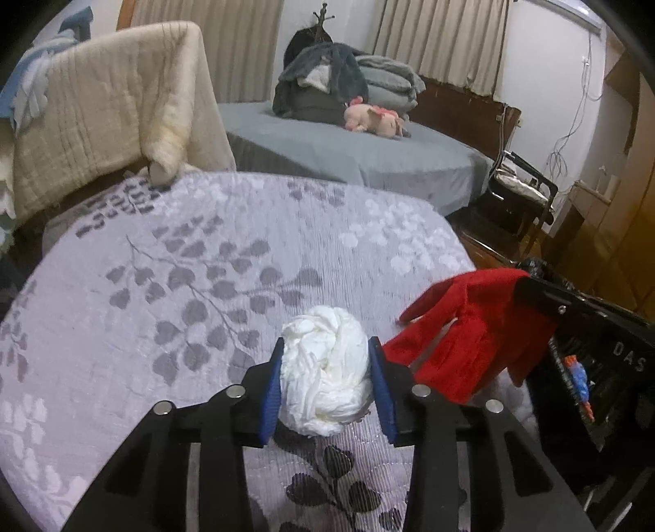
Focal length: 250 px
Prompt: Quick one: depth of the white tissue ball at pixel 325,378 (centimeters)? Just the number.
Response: 9.5

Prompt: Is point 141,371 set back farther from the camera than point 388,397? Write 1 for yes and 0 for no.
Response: 1

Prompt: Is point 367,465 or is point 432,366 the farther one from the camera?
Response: point 432,366

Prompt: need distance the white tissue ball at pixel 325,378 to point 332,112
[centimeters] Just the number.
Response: 139.0

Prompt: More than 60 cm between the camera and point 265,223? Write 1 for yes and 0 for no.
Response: 0

